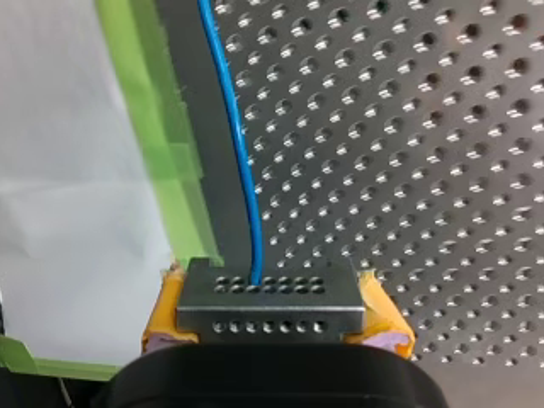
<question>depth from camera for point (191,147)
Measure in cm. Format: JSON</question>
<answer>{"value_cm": 33.5}</answer>
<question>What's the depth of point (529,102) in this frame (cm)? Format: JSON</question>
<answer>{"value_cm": 25.6}</answer>
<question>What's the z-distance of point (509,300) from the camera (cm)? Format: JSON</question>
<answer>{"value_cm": 31.4}</answer>
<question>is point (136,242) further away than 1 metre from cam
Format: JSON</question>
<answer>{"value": false}</answer>
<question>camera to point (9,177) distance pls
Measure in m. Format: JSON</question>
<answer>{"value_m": 0.430}</answer>
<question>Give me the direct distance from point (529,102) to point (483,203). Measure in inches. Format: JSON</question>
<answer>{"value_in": 2.3}</answer>
